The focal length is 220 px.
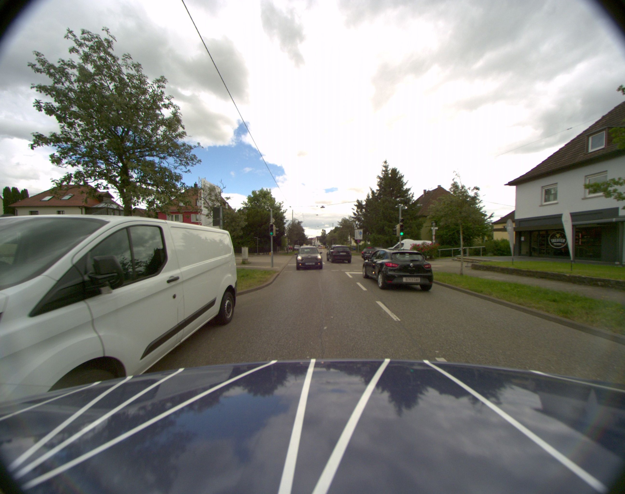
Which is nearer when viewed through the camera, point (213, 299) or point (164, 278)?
point (164, 278)

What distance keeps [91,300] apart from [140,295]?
0.61 metres

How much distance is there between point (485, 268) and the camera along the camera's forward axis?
12.0 m

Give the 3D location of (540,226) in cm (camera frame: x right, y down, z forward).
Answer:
(1613, -163, 1558)

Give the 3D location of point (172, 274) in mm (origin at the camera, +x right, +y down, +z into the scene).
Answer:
(-1837, 321, 2843)

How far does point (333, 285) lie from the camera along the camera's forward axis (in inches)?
364

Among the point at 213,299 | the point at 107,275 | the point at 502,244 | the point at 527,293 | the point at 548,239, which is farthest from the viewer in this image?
the point at 502,244

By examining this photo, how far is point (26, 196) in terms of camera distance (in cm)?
4030

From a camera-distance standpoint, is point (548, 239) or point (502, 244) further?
point (502, 244)

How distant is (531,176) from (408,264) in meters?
18.2

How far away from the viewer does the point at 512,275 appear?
10.3 meters

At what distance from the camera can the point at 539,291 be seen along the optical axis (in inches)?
273

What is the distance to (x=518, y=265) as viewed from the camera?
40.3 ft

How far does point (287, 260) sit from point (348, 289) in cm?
1713

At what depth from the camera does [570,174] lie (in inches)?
584

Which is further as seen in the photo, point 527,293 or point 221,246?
point 527,293

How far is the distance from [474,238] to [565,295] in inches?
1251

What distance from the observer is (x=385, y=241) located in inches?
1240

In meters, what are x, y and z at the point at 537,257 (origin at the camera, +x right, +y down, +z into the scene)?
(17.61, 0.59, 17.26)

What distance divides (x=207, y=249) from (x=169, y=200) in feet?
8.79

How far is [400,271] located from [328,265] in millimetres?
10625

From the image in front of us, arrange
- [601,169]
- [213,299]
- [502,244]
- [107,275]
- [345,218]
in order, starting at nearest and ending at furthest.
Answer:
[107,275], [213,299], [601,169], [502,244], [345,218]

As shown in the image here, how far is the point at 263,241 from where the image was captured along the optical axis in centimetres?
3392
